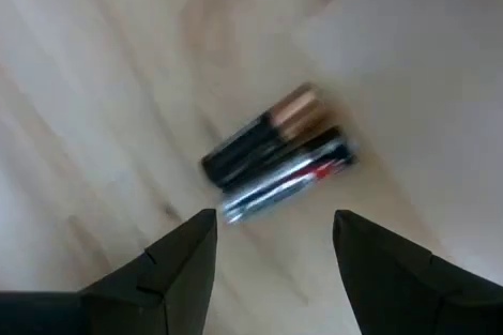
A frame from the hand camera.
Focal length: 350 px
For the jaws to reach the Duracell battery near (x=269, y=135), they need to travel 0.002 m left, 0.024 m up and 0.013 m forward.
